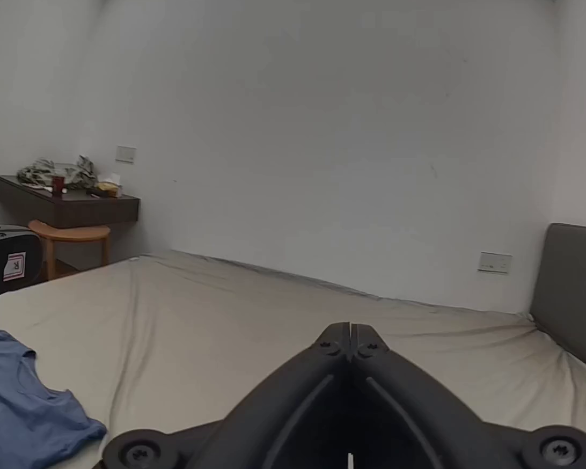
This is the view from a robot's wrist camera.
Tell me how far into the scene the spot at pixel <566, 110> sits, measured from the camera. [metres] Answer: 1.03
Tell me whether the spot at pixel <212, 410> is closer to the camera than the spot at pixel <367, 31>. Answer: Yes
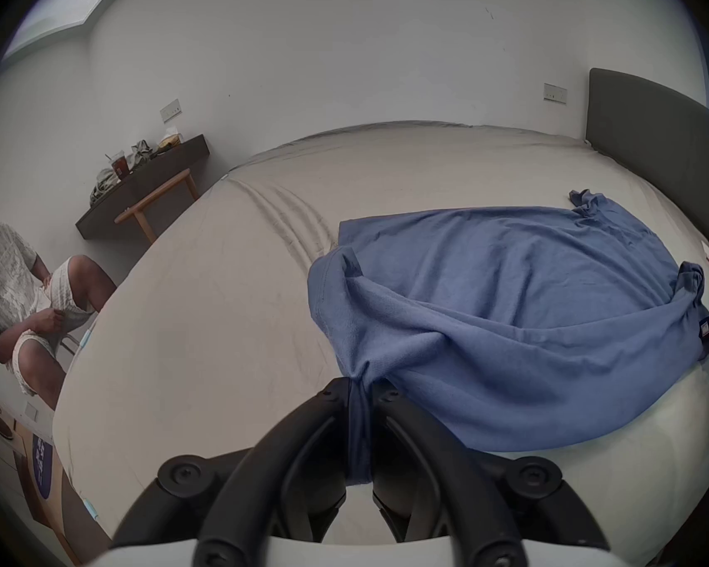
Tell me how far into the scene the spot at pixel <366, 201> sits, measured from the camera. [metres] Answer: 0.44
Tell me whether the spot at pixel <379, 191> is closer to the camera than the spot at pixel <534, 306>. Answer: No
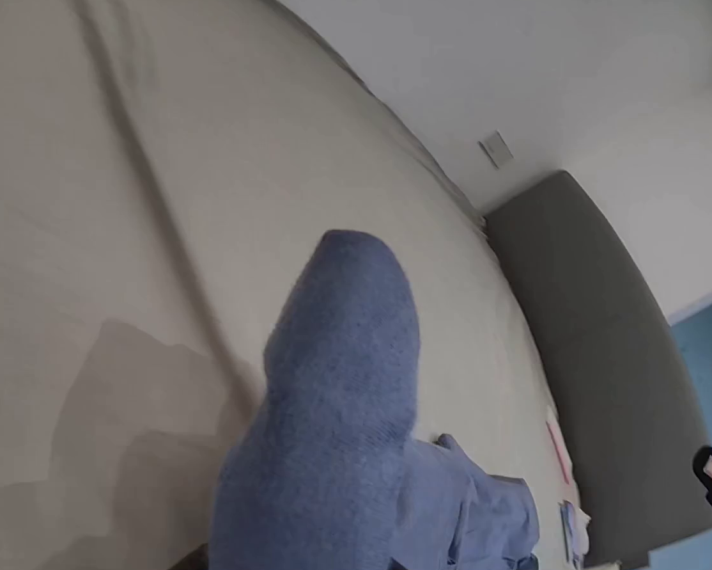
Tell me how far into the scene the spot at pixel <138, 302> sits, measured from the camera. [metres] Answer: 0.16
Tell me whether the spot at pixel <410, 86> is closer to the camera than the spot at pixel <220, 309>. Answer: No
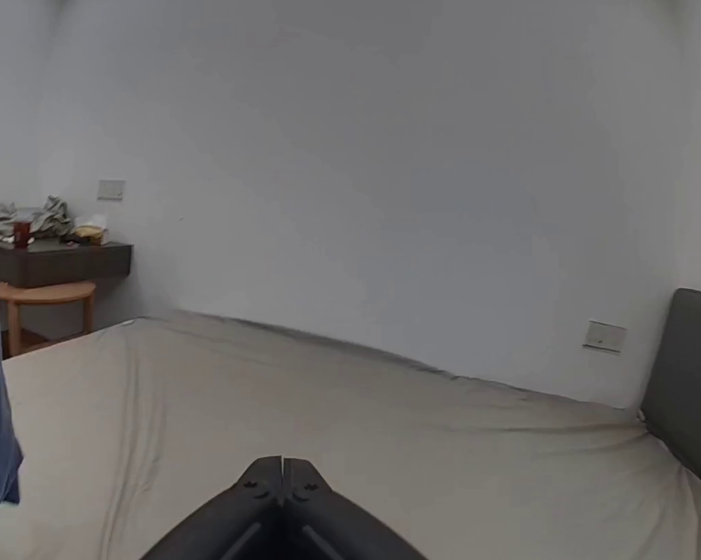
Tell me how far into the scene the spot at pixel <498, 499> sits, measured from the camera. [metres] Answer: 0.67
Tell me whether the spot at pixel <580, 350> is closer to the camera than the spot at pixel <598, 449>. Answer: No
